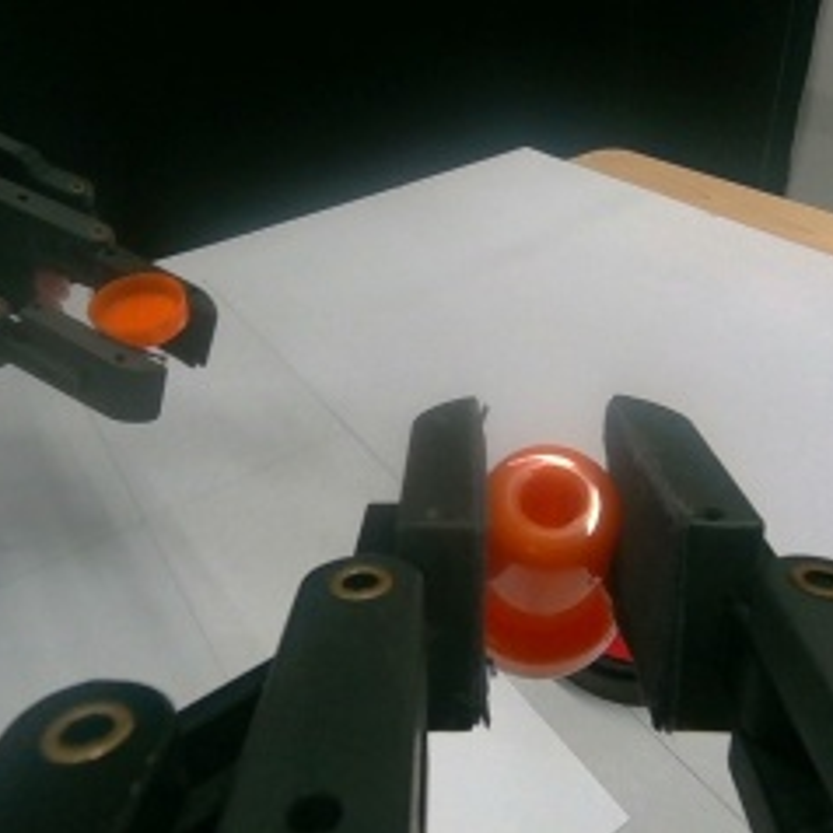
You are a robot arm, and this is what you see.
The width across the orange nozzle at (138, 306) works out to 3 cm.
